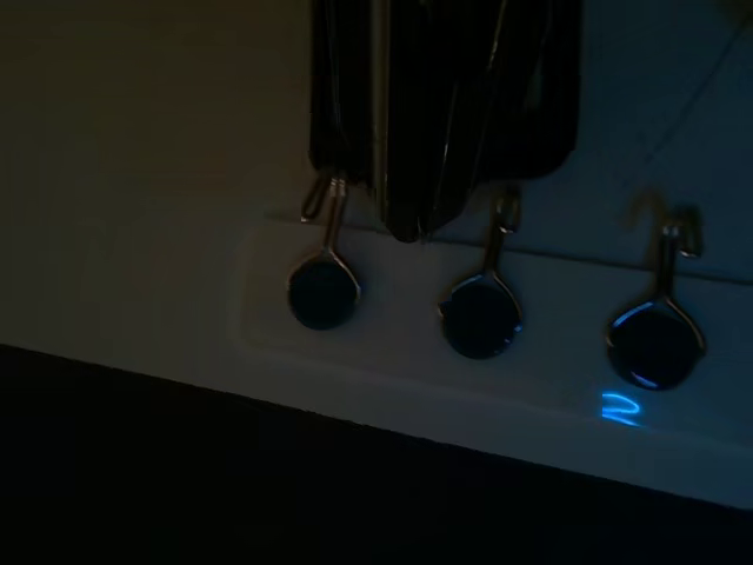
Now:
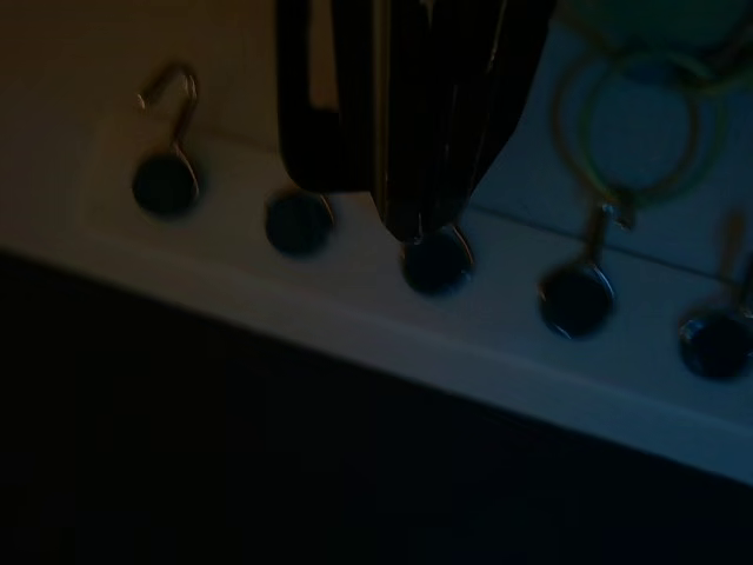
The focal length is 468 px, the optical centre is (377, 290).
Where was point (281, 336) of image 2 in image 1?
[468, 443]
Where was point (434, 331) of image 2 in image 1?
[655, 425]
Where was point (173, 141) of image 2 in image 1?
[326, 246]
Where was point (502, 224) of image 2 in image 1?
[731, 294]
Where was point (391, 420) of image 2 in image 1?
[610, 532]
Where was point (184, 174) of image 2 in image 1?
[342, 280]
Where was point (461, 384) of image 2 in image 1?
[697, 485]
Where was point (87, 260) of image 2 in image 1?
[247, 379]
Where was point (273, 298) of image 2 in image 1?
[454, 403]
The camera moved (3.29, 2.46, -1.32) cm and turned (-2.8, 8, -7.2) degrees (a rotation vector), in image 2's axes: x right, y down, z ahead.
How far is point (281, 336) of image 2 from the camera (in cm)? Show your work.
Match in image 1: (468, 443)
Lens distortion: small
Corrected for the turn = (468, 443) rotated by (2.8, -8, 7.2) degrees = (383, 422)
Shift in x = 383 - 281 = 102 px
Pixels from centre = 383 - 377 = 6 px
Depth = (focal length * move right - pixels from centre * move ahead) / shift = (468 * 3.29 - 6 * (-1.32)) / 102 = (1539.72 - (-7.92)) / 102 = 1547.64 / 102 = 15.2 cm
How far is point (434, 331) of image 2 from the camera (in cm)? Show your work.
Match in image 1: (655, 425)
Lens distortion: small
Corrected for the turn = (655, 425) rotated by (2.8, -8, 7.2) degrees = (554, 420)
Shift in x = 554 - 434 = 120 px
Pixels from centre = 554 - 377 = 177 px
Depth = (focal length * move right - pixels from centre * move ahead) / shift = (468 * 3.29 - 177 * (-1.32)) / 120 = (1539.72 - (-233.64)) / 120 = 1773.36 / 120 = 14.8 cm
